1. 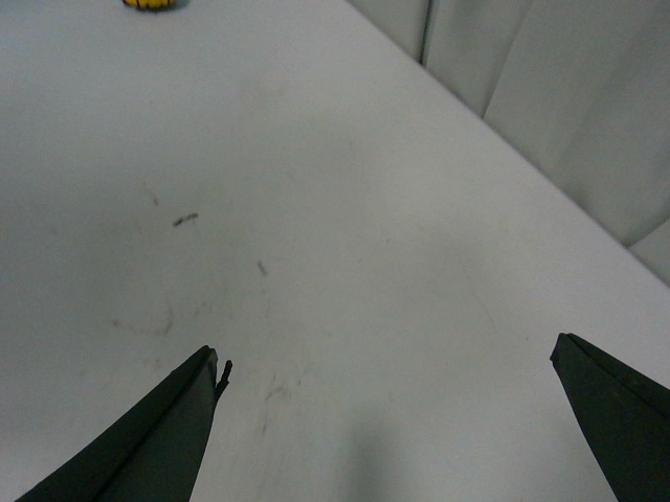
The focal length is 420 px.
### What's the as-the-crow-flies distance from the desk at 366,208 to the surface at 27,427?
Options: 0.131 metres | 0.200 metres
0.200 metres

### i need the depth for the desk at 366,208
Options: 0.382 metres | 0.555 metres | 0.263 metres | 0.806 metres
0.263 metres

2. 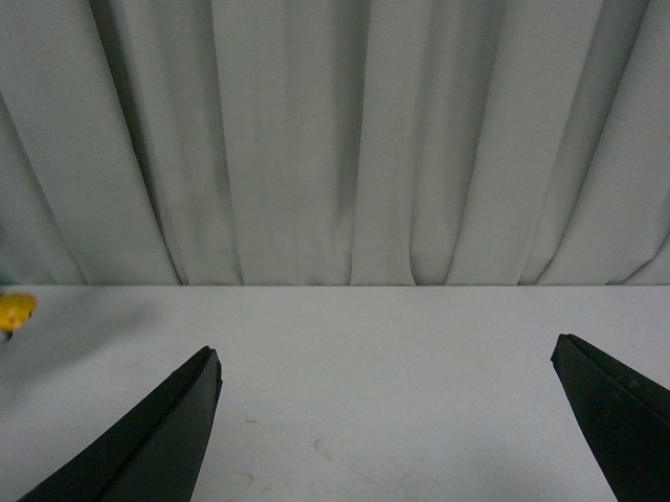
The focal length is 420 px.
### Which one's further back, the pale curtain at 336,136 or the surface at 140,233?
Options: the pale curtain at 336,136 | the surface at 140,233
the surface at 140,233

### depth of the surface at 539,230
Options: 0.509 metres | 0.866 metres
0.509 metres

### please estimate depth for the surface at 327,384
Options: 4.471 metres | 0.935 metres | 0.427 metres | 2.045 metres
0.427 metres

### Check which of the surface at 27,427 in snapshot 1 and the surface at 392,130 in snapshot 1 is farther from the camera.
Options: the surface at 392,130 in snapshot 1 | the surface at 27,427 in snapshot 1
the surface at 392,130 in snapshot 1

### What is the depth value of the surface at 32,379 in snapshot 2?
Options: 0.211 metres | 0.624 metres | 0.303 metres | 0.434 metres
0.434 metres

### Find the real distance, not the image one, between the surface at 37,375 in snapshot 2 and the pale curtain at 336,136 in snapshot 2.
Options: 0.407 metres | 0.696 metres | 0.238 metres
0.407 metres

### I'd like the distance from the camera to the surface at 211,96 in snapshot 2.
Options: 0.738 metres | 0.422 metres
0.422 metres

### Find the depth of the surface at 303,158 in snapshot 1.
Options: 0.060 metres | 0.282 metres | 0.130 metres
0.282 metres

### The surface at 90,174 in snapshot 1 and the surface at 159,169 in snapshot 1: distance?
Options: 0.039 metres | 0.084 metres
0.039 metres

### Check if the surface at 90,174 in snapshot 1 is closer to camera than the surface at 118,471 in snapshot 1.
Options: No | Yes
No

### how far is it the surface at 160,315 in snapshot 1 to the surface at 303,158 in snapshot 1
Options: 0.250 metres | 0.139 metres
0.139 metres

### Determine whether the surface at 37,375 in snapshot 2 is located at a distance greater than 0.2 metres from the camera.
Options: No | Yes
Yes

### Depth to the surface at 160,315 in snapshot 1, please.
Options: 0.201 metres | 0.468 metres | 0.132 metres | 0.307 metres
0.201 metres

